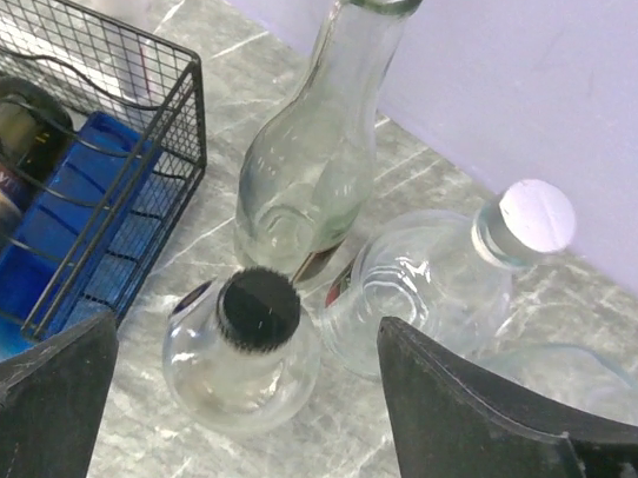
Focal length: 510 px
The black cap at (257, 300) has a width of 1.1in.
